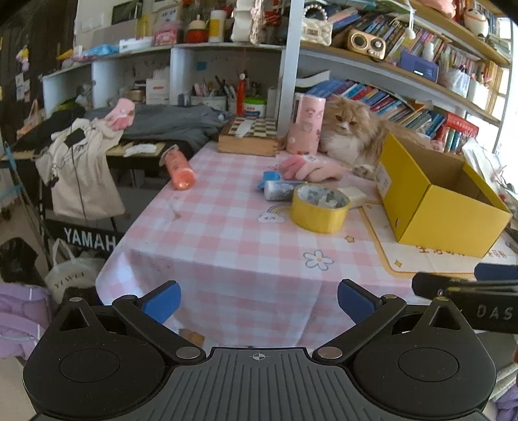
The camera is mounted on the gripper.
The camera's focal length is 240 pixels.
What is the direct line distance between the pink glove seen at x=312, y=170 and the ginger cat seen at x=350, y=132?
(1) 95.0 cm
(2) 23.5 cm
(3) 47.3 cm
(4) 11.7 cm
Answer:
(2) 23.5 cm
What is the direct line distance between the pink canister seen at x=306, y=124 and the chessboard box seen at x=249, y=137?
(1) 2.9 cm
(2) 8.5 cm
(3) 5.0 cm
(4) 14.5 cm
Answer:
(4) 14.5 cm
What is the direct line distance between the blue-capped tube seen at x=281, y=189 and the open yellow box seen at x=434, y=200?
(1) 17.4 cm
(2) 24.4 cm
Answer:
(2) 24.4 cm
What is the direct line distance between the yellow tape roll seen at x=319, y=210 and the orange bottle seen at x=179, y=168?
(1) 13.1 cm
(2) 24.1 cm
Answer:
(2) 24.1 cm
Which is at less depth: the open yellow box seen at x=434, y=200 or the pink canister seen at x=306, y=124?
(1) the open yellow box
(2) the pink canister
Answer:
(1) the open yellow box
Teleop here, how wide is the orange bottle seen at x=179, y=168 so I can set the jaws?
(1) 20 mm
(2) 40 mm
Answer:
(2) 40 mm
